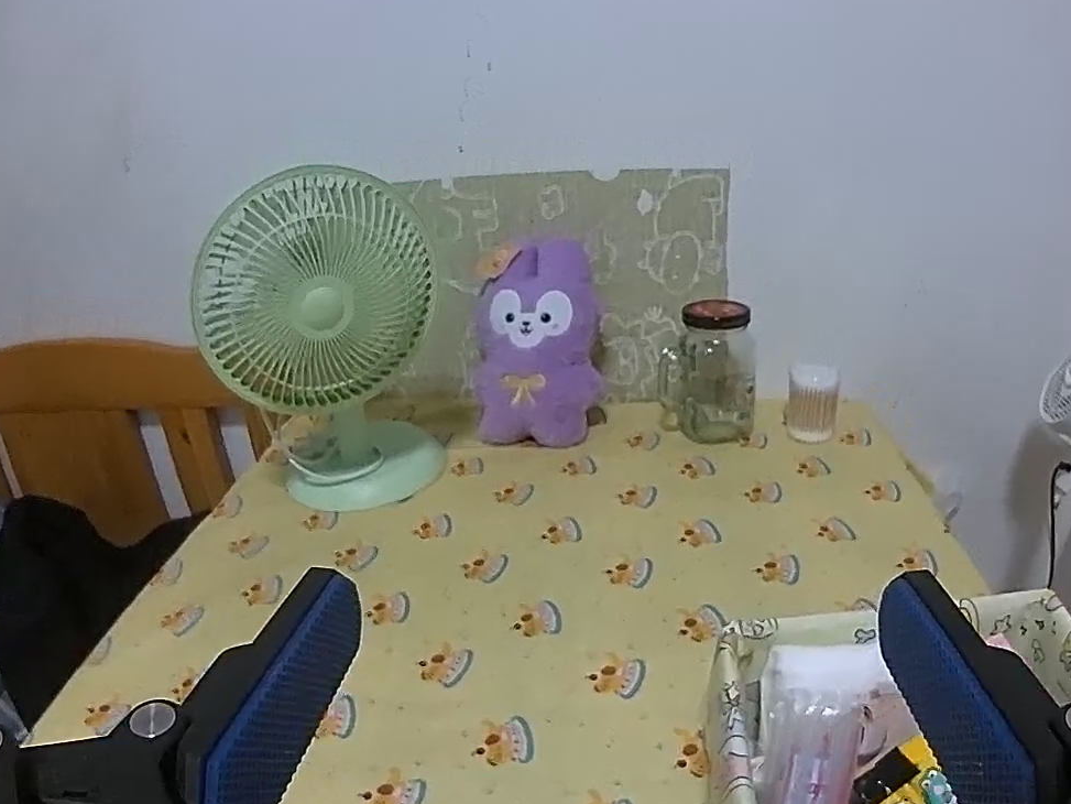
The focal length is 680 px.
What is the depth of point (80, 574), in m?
0.702
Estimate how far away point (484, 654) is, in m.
0.433
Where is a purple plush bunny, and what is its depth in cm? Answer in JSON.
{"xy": [541, 382], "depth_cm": 69.8}
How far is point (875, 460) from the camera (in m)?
0.663
